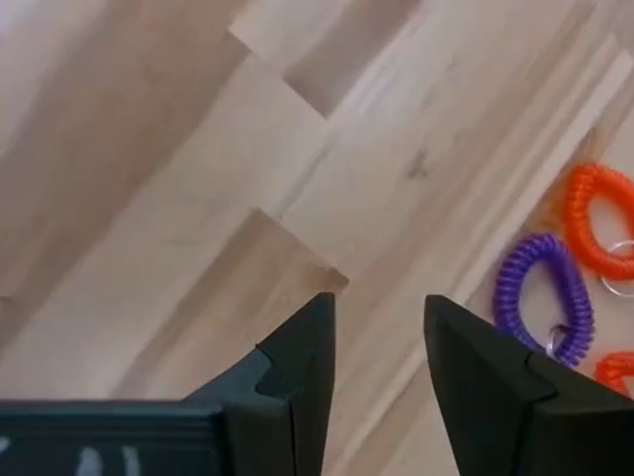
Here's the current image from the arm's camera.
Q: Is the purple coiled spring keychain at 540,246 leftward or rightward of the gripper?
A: Right
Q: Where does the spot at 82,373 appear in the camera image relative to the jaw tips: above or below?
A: Below
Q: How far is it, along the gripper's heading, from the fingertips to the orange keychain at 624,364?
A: 2.9 inches
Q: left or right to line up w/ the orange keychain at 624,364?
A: Right
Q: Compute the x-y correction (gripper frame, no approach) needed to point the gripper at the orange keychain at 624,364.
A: Right 4.7 inches, down 2.7 inches
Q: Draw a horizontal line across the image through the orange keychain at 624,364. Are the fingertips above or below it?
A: Above
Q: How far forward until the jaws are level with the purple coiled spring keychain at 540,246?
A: 2.9 inches
